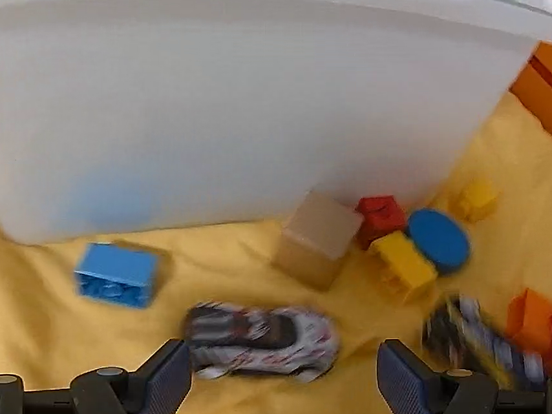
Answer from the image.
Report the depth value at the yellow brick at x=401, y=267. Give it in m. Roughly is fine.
0.22 metres

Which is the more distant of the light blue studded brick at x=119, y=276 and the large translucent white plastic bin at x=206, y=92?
the light blue studded brick

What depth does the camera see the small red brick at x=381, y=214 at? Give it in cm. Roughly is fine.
24 centimetres

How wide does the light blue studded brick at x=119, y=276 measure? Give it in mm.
24 millimetres

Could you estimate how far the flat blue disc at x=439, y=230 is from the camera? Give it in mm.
247 millimetres

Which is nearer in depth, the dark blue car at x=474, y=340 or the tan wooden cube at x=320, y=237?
the dark blue car

